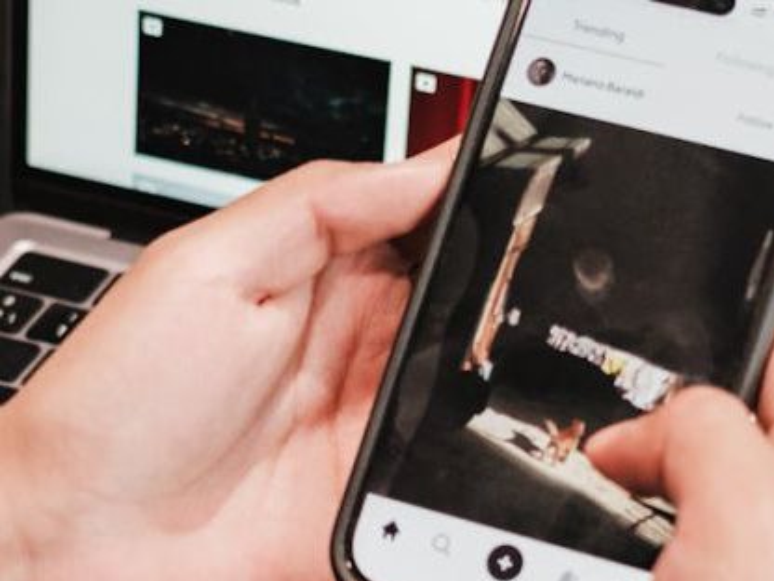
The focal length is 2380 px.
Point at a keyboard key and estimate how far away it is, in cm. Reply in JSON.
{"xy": [56, 324], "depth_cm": 62.5}
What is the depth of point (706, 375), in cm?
49.2
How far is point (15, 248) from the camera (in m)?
0.66
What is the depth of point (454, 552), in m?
0.50
